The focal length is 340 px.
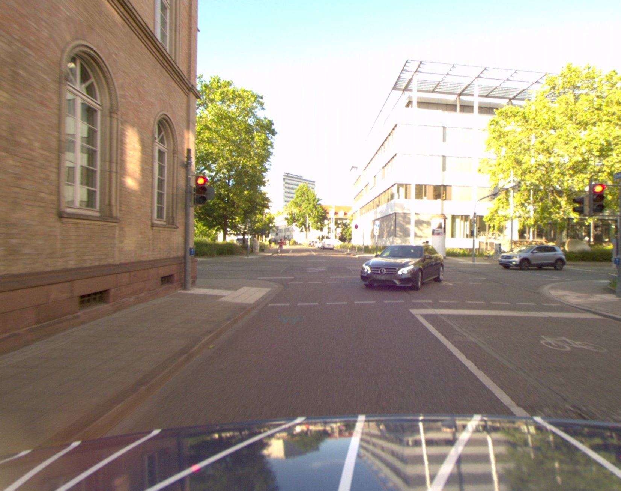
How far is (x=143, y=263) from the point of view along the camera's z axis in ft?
27.7

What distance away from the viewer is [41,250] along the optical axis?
5.44 meters

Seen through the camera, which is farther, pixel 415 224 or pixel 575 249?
pixel 415 224

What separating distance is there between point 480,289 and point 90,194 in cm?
1105

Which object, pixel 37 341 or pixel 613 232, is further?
pixel 613 232

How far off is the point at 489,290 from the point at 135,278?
34.0 feet

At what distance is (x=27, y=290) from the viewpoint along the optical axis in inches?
205

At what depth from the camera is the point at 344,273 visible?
16.5 meters

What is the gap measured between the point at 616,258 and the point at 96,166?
14.5 meters

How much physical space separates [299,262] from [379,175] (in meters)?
34.0

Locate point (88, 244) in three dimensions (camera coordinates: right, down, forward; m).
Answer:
(-3.64, -0.01, 6.44)

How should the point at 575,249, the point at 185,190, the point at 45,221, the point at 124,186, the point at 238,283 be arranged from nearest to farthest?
the point at 45,221
the point at 124,186
the point at 185,190
the point at 238,283
the point at 575,249

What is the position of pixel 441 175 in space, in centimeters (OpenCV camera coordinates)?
(1706, -898, 4153)

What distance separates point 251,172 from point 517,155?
908 inches

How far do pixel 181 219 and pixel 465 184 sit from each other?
39.7 m

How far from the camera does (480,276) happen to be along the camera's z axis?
51.0 feet

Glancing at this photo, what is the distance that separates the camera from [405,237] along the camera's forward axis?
41.8 m

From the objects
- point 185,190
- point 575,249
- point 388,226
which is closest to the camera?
point 185,190

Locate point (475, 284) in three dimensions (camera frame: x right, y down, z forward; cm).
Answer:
(654, 154, 1250)

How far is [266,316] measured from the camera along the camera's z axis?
26.2 feet

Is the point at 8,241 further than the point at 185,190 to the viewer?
No

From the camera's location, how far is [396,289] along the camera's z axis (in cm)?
1103

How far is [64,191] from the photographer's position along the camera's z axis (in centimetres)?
625
